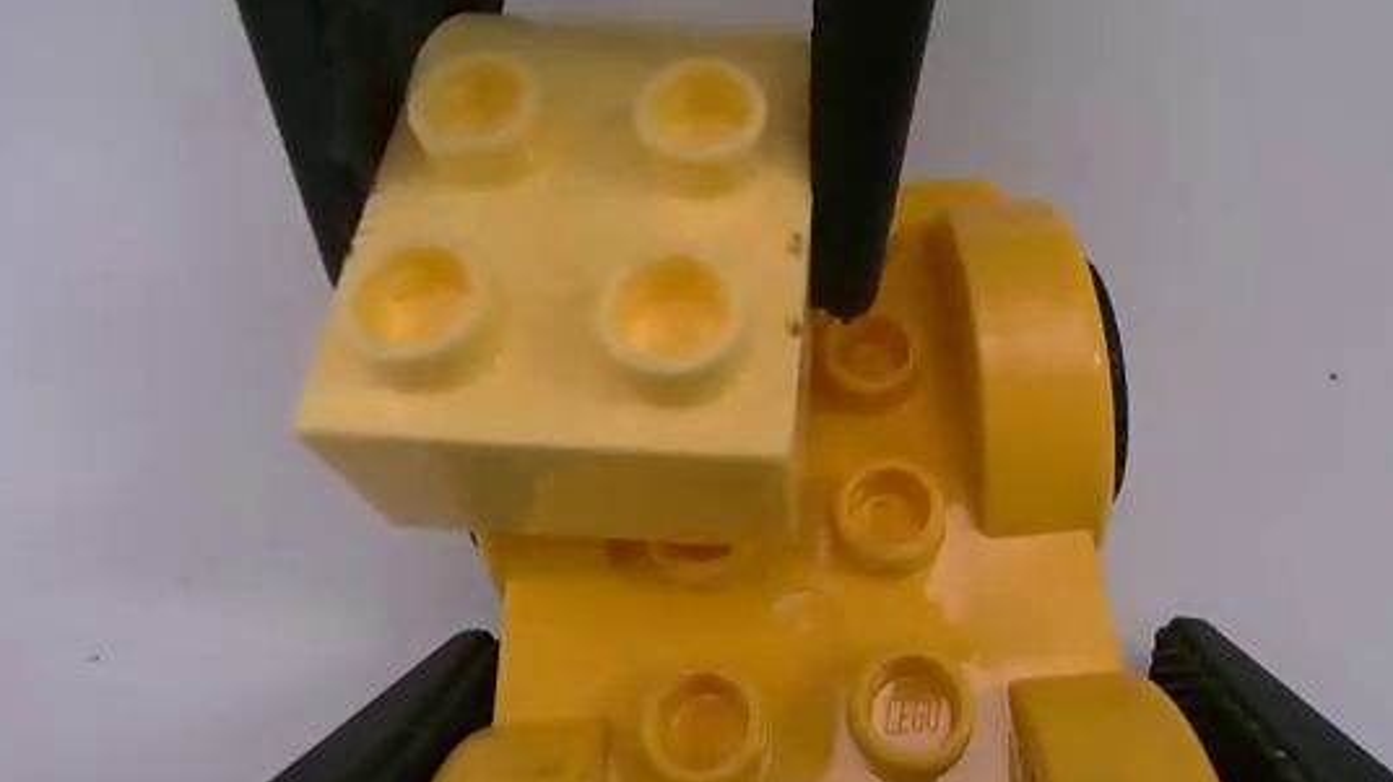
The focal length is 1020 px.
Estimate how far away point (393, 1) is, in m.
0.07
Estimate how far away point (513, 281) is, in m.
0.07
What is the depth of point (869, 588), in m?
0.08
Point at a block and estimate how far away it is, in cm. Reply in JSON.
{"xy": [562, 339], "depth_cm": 6.9}
